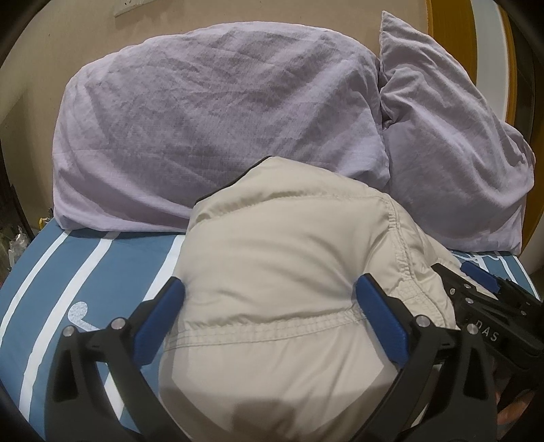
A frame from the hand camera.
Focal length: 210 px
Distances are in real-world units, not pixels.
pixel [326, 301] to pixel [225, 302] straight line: 2.0 inches
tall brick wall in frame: no
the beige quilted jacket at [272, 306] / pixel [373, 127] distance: 10.1 inches
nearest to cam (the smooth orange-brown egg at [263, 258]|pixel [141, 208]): smooth orange-brown egg not visible
